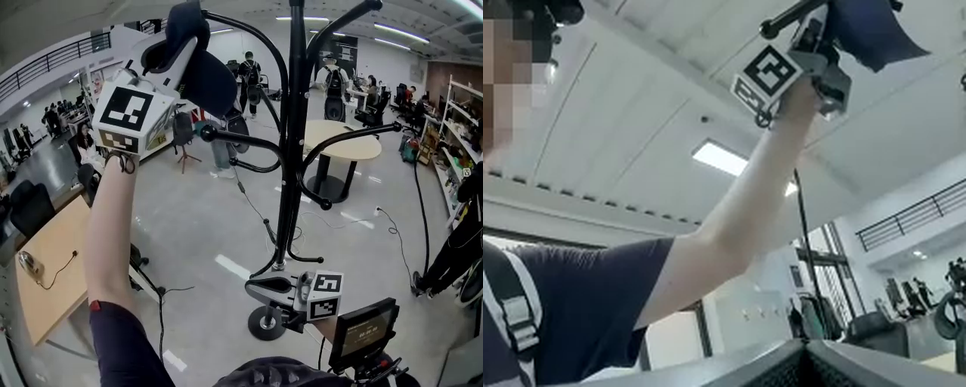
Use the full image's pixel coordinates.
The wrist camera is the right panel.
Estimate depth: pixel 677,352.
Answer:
2.83 meters
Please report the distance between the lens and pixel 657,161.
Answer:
2.43 meters
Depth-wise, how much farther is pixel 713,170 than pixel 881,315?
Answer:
1.13 meters
